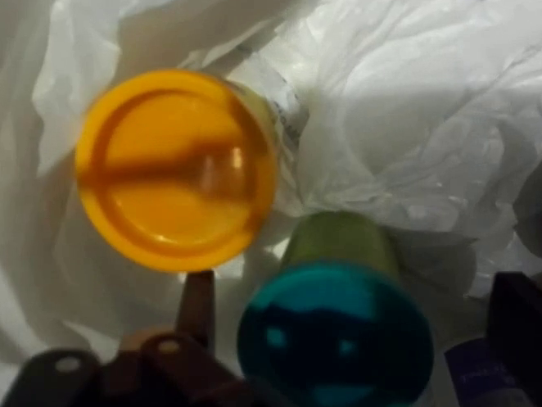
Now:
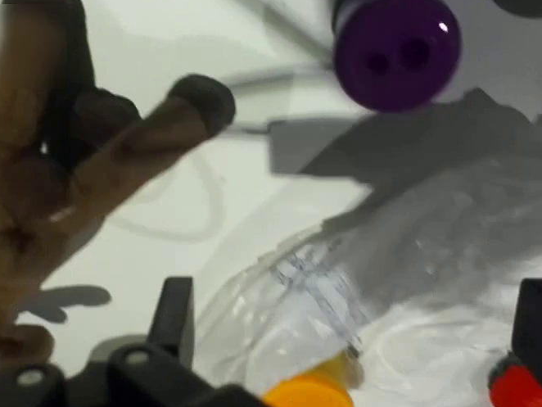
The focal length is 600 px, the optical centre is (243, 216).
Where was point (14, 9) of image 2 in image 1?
out of view
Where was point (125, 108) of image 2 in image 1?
out of view
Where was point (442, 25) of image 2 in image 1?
out of view
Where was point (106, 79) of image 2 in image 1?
out of view
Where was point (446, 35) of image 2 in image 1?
out of view
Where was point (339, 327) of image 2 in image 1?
out of view
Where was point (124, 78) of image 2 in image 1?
out of view
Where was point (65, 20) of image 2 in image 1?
out of view
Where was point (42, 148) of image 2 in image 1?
out of view
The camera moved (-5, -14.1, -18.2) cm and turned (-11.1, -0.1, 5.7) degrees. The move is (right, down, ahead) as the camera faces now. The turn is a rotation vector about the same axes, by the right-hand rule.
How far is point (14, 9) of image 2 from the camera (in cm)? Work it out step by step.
Match in image 1: out of view, so can't triangulate
Depth by eye ≈ 25.3 cm
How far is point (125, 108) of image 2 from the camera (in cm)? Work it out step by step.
Match in image 1: out of view, so can't triangulate
Depth by eye ≈ 29.3 cm
